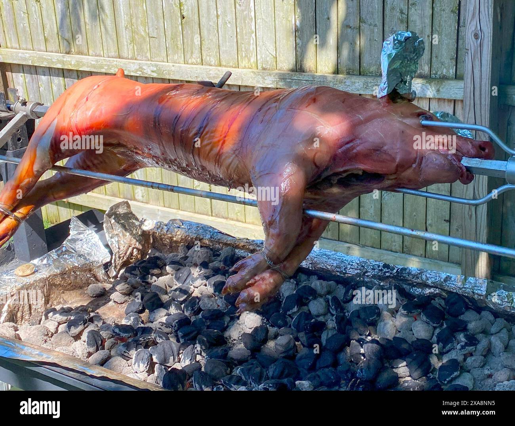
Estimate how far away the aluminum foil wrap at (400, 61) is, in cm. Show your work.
Endpoints: (410, 31), (403, 97)
Physical size: about 24.3 cm
Apparent size = sqrt((410 - 403)^2 + (97 - 31)^2) = 66 px
Focal length: about 540 px
Depth = focal length * physical size / apparent size = 540 * 24.3 / 66 = 198.8 cm
